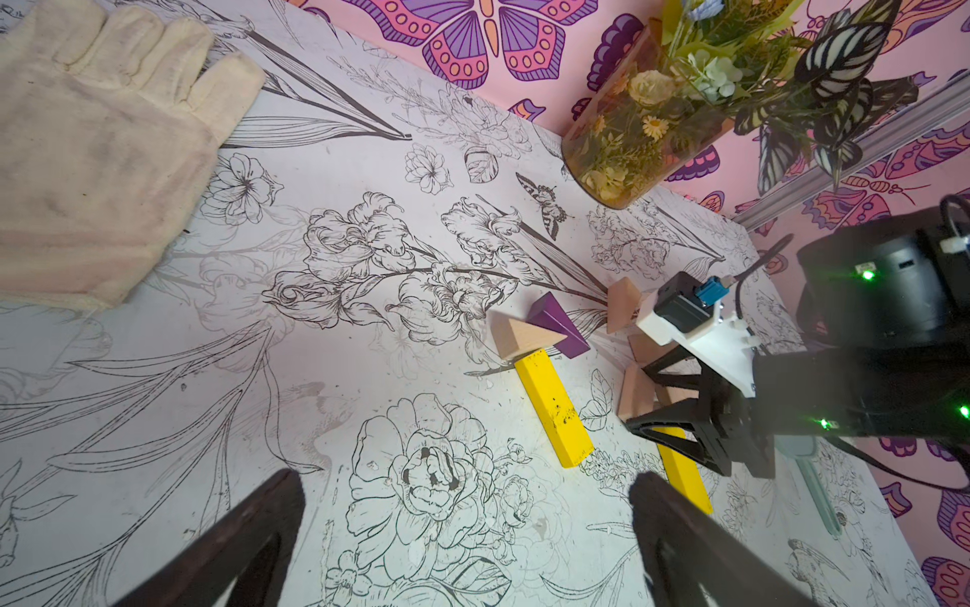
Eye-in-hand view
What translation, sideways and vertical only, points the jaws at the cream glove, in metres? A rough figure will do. Left by 0.24 m, up by 0.08 m.
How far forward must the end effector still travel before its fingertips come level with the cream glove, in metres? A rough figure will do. Approx. 0.19 m.
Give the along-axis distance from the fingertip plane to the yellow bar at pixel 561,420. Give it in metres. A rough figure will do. Approx. 0.15 m.
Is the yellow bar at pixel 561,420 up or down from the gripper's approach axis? Down.
